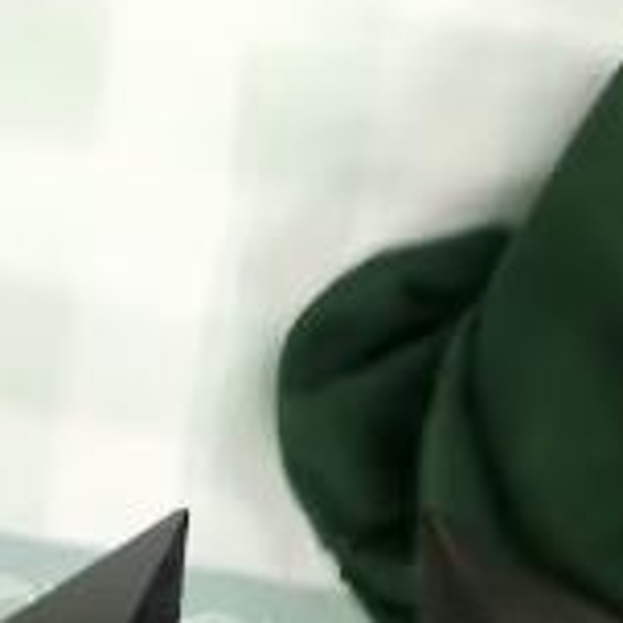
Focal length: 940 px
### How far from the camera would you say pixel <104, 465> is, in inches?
About 11.8in from the camera.

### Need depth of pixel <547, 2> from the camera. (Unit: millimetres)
280mm from the camera.

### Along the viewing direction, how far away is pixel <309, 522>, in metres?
Close to 0.296m.

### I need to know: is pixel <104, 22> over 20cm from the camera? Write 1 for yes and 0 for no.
1

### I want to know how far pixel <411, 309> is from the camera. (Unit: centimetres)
28.6cm from the camera.

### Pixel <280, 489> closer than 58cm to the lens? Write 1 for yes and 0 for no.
1

